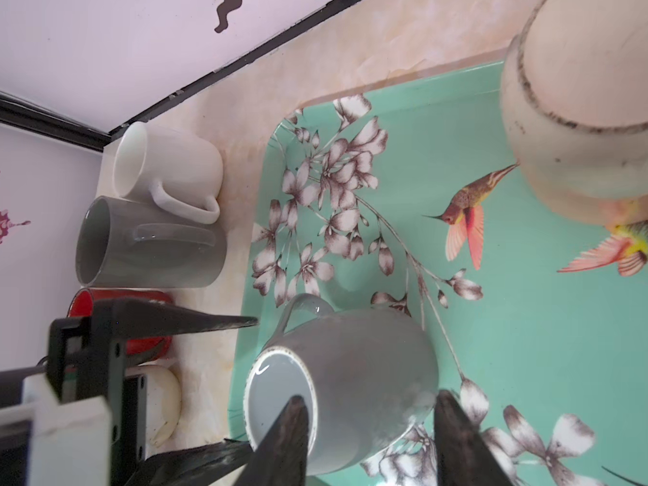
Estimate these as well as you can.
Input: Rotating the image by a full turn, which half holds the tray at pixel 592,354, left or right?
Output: right
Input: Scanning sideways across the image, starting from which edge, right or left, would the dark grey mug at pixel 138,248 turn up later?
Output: right
